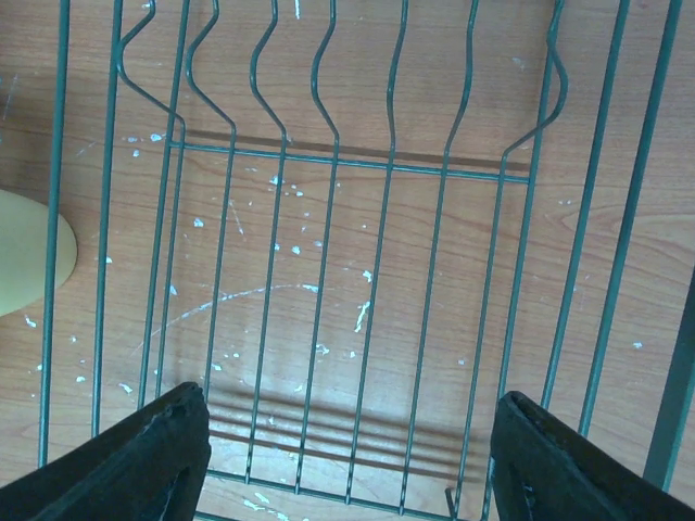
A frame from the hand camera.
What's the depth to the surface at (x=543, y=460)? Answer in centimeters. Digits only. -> 6.9
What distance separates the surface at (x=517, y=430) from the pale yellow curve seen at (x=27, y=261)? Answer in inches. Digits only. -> 10.3
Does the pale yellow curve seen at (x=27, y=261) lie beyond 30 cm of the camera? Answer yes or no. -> no
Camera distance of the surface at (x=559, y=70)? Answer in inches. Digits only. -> 6.4
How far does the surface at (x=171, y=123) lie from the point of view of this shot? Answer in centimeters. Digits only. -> 24.8
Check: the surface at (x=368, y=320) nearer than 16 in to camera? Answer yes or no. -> yes
